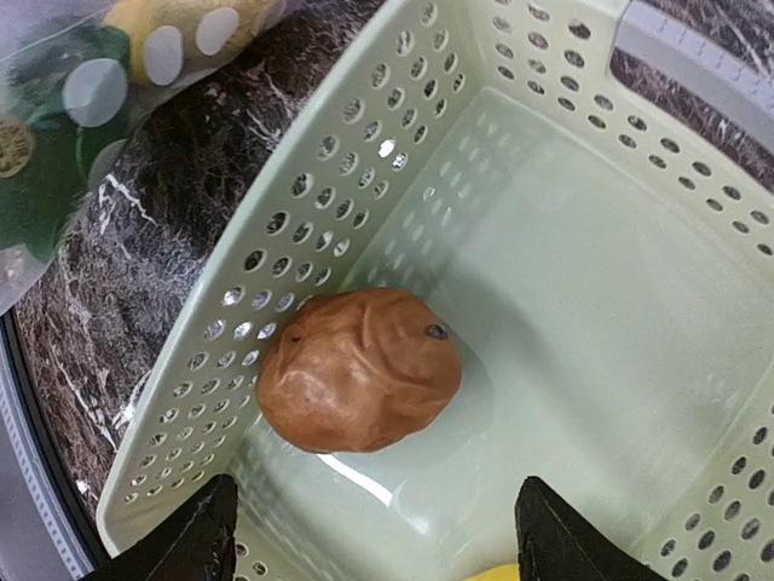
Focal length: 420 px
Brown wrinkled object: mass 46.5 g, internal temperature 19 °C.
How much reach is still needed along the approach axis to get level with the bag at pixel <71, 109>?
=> About 8.2 cm
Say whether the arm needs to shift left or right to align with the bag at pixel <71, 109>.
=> Left
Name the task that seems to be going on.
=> Picking or placing items in a basket
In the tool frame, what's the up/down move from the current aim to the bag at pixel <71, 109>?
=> Up by 9.9 cm
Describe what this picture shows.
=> A wrinkled brown object lies in a pale plastic basket with perforated sides, with dark gripper fingers at the bottom edge and a printed plastic bag on a dark marbled surface beside it.
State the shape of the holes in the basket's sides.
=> Round to oval
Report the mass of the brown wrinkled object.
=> The brown wrinkled object has a mass of 46.5 g.
